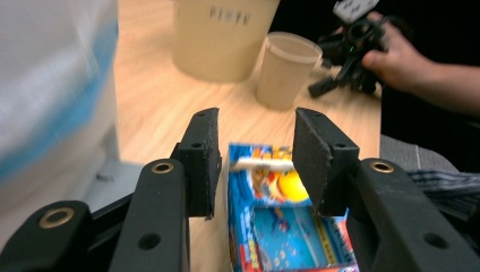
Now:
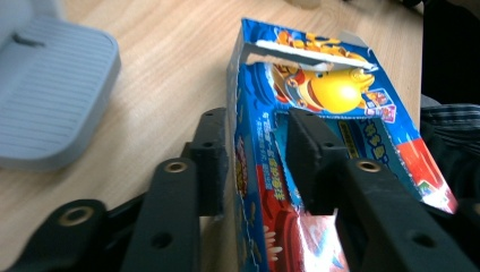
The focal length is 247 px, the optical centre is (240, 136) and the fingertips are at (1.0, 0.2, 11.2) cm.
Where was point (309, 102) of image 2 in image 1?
[277, 195]
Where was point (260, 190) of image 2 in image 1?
[242, 264]
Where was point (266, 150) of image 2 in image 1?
[247, 234]
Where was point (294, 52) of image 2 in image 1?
[264, 162]
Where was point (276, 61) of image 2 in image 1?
[254, 167]
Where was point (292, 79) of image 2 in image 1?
[265, 180]
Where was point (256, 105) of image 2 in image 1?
[240, 203]
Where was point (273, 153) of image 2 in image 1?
[251, 236]
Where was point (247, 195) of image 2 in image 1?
[235, 267]
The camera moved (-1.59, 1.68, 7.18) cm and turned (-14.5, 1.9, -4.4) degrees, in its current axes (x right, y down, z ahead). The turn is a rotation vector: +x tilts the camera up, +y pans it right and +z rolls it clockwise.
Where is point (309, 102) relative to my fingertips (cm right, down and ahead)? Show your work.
Same point in image 1: (277, 195)
Lens distortion: small
With the camera's turn undone = (277, 195) rotated by (14.5, -1.9, 4.4) degrees = (266, 134)
Parallax in x = 266 − 309 = -43 px
Pixels from centre = 266 − 240 = 26 px
Depth = (focal length × move right − pixels from centre × move ahead) / parallax = (247 × (-1.59) − 26 × 7.18) / (-43) = (-392.73 − 186.68) / (-43) = -579.41 / (-43) = 13.5 cm
Right of the camera = (x − centre x) × depth / focal length = (309 − 240) × 13.5 / 247 = 3.8 cm
Down from the camera = (y − centre y) × depth / focal length = (102 − 136) × 13.5 / 247 = -1.9 cm
Offset = (right, down, depth) − fingertips = (3.8, -1.9, 13.5) − (1.0, 0.2, 11.2) = (2.8, -2.1, 2.3) cm
Is that point where the fingertips would close? no
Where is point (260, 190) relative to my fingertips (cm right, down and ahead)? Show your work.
Same point in image 1: (242, 264)
Lens distortion: small
With the camera's turn undone = (242, 264) rotated by (14.5, -1.9, 4.4) degrees = (227, 192)
Parallax in x = 227 − 260 = -33 px
Pixels from centre = 227 − 240 = -13 px
Depth = (focal length × move right − pixels from centre × move ahead) / parallax = (247 × (-1.59) − (-13) × 7.18) / (-33) = (-392.73 − (-93.34)) / (-33) = -299.39 / (-33) = 9.1 cm
Right of the camera = (x − centre x) × depth / focal length = (260 − 240) × 9.1 / 247 = 0.7 cm
Down from the camera = (y − centre y) × depth / focal length = (190 − 136) × 9.1 / 247 = 2.0 cm
Offset = (right, down, depth) − fingertips = (0.7, 2.0, 9.1) − (1.0, 0.2, 11.2) = (-0.3, 1.8, -2.1) cm
Is that point where the fingertips would close? maybe
